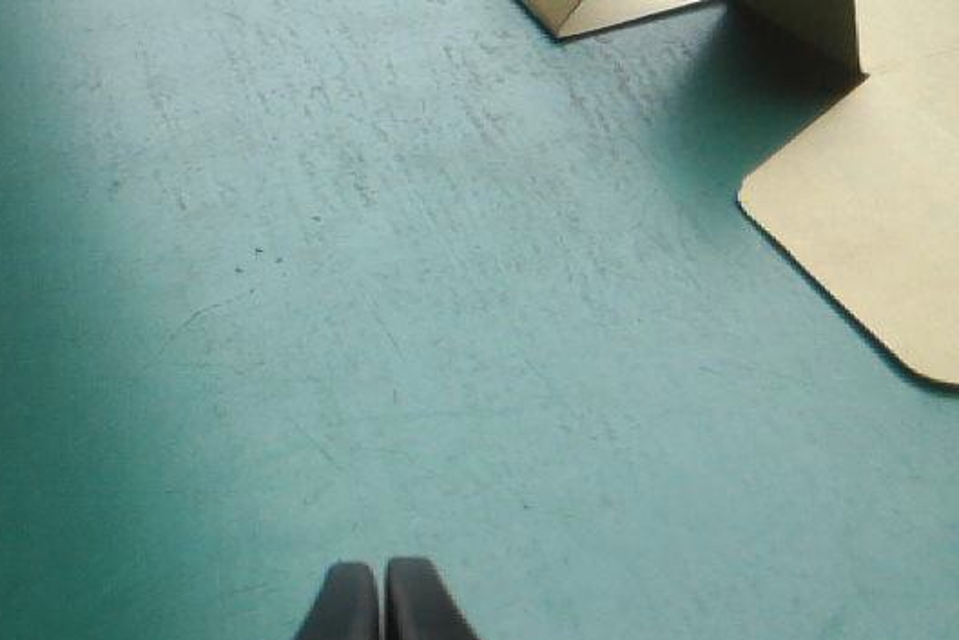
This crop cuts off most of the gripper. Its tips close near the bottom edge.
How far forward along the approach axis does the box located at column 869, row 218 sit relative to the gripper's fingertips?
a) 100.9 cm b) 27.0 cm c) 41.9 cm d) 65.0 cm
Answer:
b) 27.0 cm
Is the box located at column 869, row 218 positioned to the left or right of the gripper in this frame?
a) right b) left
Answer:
a) right
